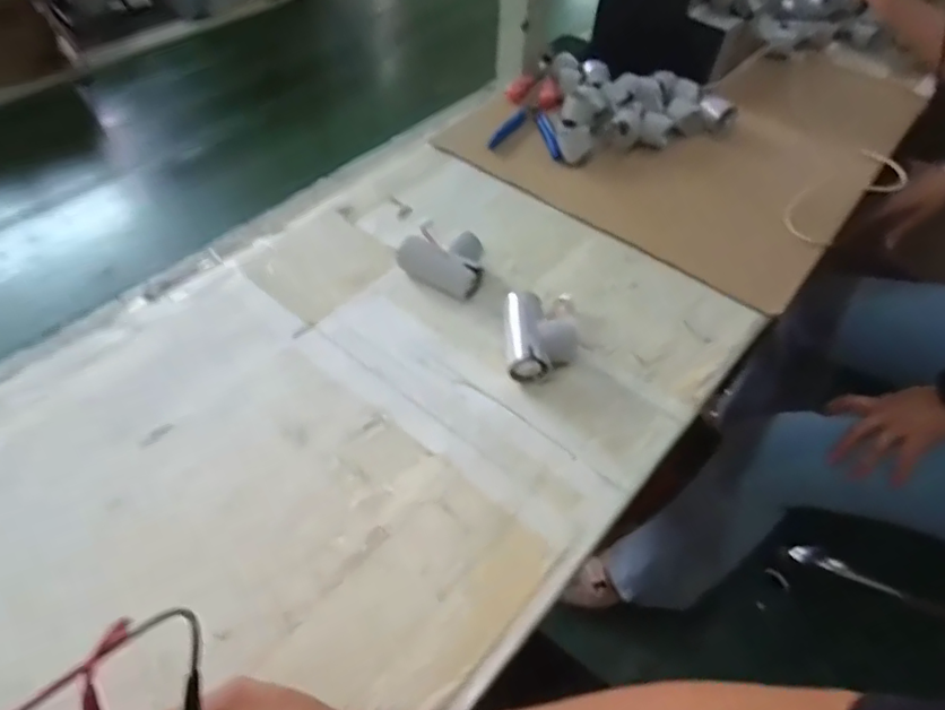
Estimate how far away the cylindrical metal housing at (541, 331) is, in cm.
52.4
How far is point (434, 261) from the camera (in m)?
0.561
